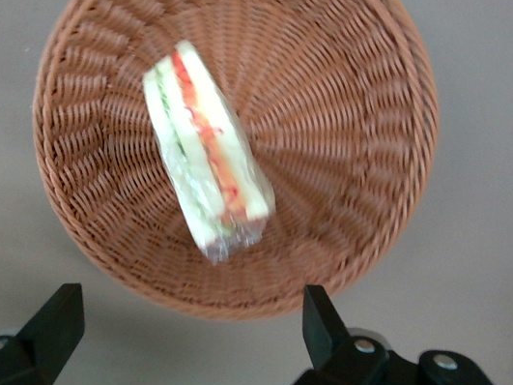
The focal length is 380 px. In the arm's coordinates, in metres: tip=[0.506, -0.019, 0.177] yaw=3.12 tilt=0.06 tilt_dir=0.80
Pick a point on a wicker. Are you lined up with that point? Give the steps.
Wicker: pixel (312, 48)
Going straight down, the gripper lands at: (205, 243)
Offset right in the image ≈ 0.076 m
Offset up in the image ≈ 0.117 m
Image right, in the arm's axes = (cos(yaw), sin(yaw)) = (cos(3.12), sin(3.12)) = (-1.000, 0.022)
Image up, in the arm's axes = (-sin(yaw), cos(yaw)) = (-0.022, -1.000)
Move = offset right × image right + offset up × image up = 0.076 × (-1.000, 0.022) + 0.117 × (-0.022, -1.000) = (-0.079, -0.115) m
Target = tip + move = (0.506, -0.019) + (-0.079, -0.115) = (0.427, -0.134) m
Length of the move = √((-0.079)² + (-0.115)²) = 0.140 m
Lined up (within 0.02 m)? 0.140 ≥ 0.02, so no
